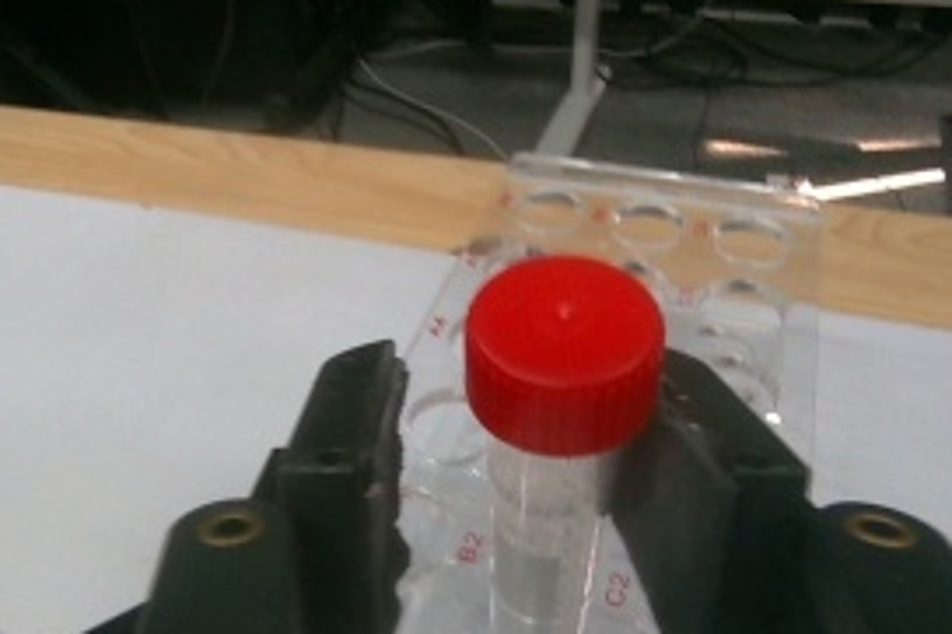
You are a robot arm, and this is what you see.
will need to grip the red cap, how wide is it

1.6 cm.

